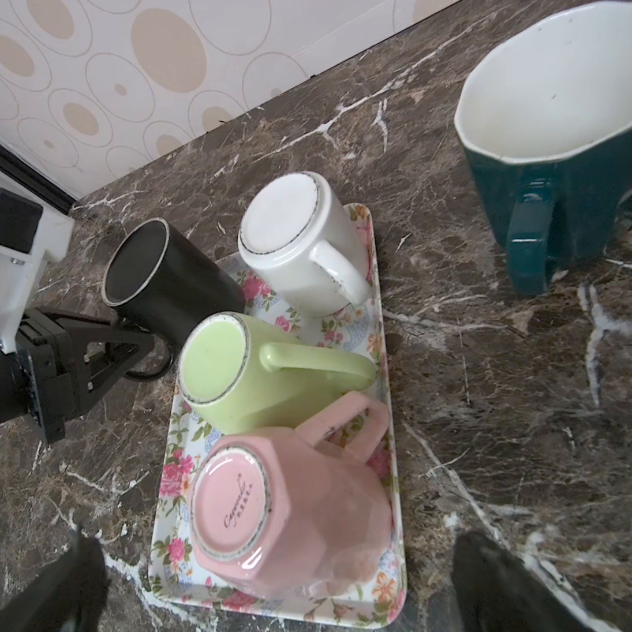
With the camera turning leftward, would whatever is at the centre of the current view leave the shot later or earlier than the dark green mug at (561,114)?
A) earlier
B) later
Answer:
B) later
Suppose the white mug at (300,242) and the black mug at (165,287) switched positions. On which side of the black mug at (165,287) would the white mug at (300,242) then be, right or left?
A) left
B) right
Answer:
A) left
If the dark green mug at (561,114) were nudged slightly to the right in the image, would the gap between it and the white mug at (300,242) in the photo shrink?
A) no
B) yes
Answer:
A) no
To slide the black mug at (165,287) to the horizontal centre of the photo, which way should it move, left or right?
A) left
B) right
Answer:
B) right
